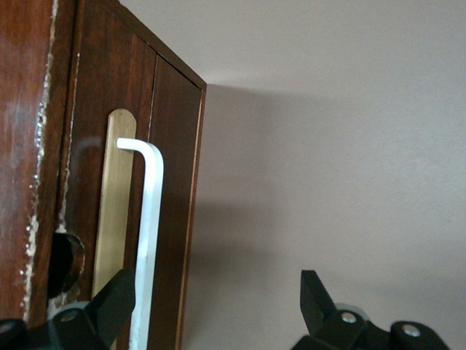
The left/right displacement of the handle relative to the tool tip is 46 mm left.
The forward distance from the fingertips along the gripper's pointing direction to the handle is 31 mm.
